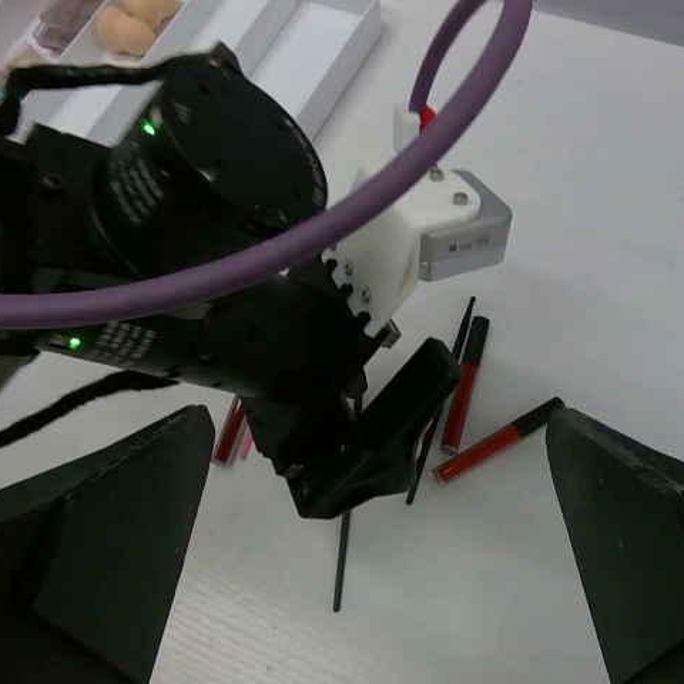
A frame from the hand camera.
Which is nearer to bumping into the top border of the picture: the red pencil located at (x=530, y=421) or the black pencil located at (x=468, y=317)?
the black pencil
Looking through the wrist camera, on which side of the gripper would you not find the black pencil located at (x=468, y=317): right or left?
left
Were the black pencil located at (x=468, y=317) exchanged with an item placed at the very middle of the picture, in which direction, right or left, would the item be carried?
right
